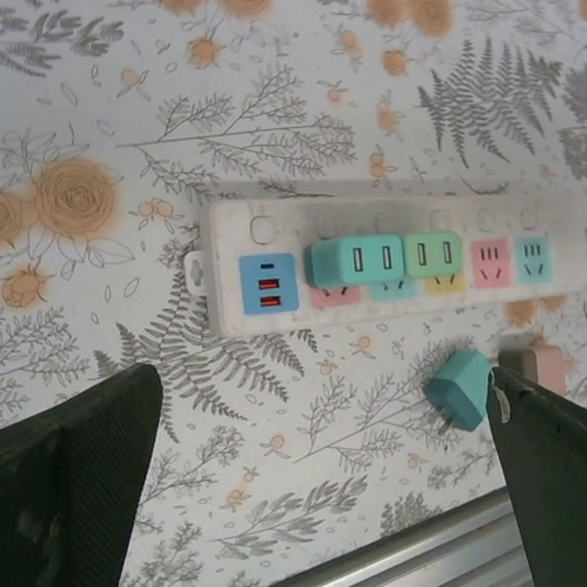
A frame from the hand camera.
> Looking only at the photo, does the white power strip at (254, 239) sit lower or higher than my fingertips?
higher
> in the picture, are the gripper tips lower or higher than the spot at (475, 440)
higher
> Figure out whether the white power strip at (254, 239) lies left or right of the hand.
left
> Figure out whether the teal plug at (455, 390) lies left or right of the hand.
right
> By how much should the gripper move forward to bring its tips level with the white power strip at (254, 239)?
147 mm
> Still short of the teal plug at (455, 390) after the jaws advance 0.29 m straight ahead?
no
